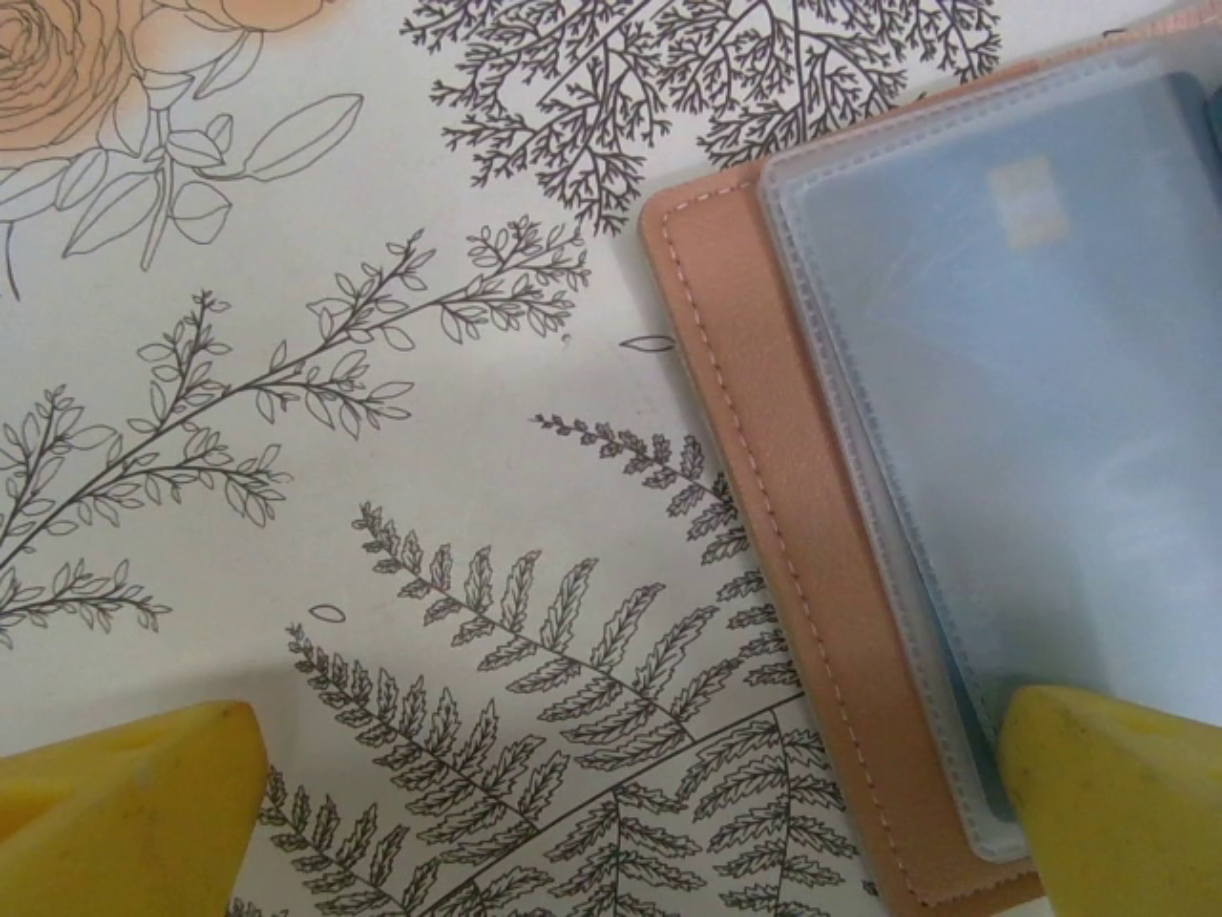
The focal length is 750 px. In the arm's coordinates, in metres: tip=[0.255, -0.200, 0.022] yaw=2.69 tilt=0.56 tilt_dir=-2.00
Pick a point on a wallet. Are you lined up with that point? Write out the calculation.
Wallet: pixel (774, 411)
Spot straight below the gripper: (632, 715)
Error right in the picture ≈ 0.020 m
Error up in the picture ≈ 0.041 m
Picture right, in the arm's axes = (cos(yaw), sin(yaw)) = (cos(2.69), sin(2.69)) = (-0.900, 0.436)
Picture up, in the arm's axes = (-sin(yaw), cos(yaw)) = (-0.436, -0.900)
Move = error right × picture right + error up × picture up = 0.020 × (-0.900, 0.436) + 0.041 × (-0.436, -0.900) = (-0.036, -0.028) m
New position = tip + move = (0.255, -0.200) + (-0.036, -0.028) = (0.219, -0.228) m
Length of the move = √((-0.036)² + (-0.028)²) = 0.046 m
Lined up (within 0.02 m)? 0.046 ≥ 0.02, so no
